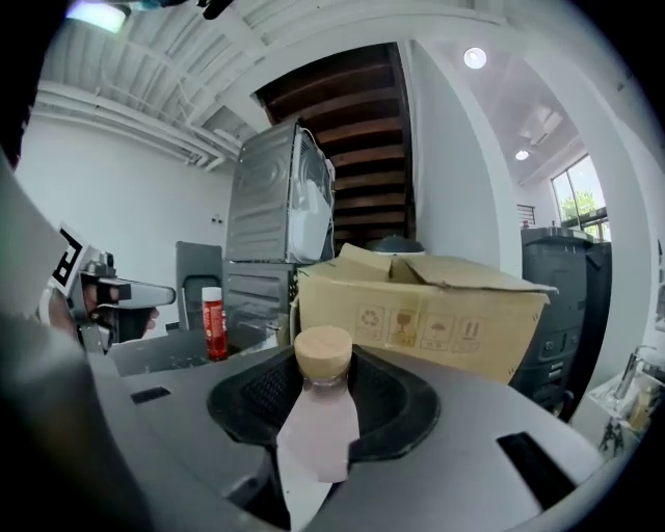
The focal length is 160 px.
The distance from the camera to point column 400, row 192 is 1.683 m.
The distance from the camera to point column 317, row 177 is 0.892 m.
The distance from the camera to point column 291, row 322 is 0.671 m.
